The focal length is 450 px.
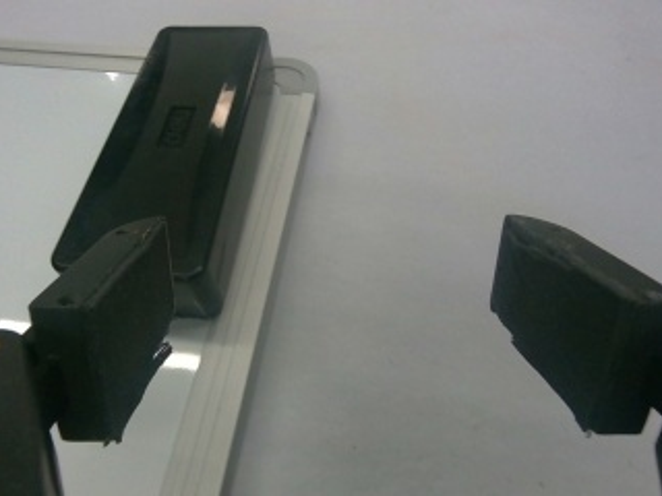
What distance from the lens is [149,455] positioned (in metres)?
0.131

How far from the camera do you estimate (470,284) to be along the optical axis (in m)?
0.170

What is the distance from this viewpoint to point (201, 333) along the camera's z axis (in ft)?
0.494

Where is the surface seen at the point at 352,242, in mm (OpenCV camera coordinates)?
(8, -2, 179)

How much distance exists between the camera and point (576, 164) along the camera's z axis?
0.675 ft

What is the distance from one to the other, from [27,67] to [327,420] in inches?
9.26

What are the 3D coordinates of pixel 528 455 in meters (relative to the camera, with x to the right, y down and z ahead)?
(0.059, 0.063, 0.139)

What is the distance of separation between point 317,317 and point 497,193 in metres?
0.096

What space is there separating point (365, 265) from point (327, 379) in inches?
1.82

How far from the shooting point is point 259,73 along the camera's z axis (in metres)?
0.187

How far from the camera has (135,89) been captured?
0.577ft

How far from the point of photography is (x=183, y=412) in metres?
0.138

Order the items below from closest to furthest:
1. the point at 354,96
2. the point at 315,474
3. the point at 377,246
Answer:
the point at 315,474 → the point at 377,246 → the point at 354,96

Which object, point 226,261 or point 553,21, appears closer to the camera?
point 226,261

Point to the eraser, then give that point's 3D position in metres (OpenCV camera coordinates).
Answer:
[174,145], at (-0.057, -0.037, 0.159)

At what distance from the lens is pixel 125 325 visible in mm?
75

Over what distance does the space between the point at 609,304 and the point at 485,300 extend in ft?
0.307

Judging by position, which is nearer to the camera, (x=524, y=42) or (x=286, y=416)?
(x=286, y=416)
